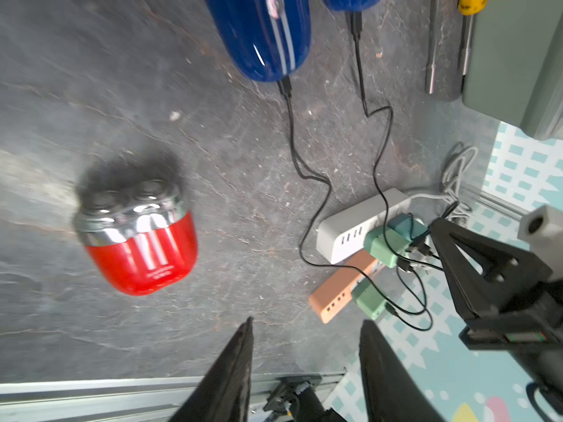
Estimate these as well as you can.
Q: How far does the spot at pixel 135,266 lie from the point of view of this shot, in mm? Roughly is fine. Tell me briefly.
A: From the lens, the spot at pixel 135,266 is about 149 mm away.
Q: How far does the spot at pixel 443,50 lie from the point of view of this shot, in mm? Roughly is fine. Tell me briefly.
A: From the lens, the spot at pixel 443,50 is about 261 mm away.
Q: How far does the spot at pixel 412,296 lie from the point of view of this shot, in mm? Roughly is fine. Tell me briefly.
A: From the lens, the spot at pixel 412,296 is about 764 mm away.
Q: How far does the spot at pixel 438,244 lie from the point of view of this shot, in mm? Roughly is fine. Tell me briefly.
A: From the lens, the spot at pixel 438,244 is about 215 mm away.
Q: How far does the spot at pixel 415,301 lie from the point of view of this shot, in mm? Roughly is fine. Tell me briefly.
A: From the lens, the spot at pixel 415,301 is about 755 mm away.
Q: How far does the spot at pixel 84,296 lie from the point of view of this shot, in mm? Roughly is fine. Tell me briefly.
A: From the lens, the spot at pixel 84,296 is about 179 mm away.
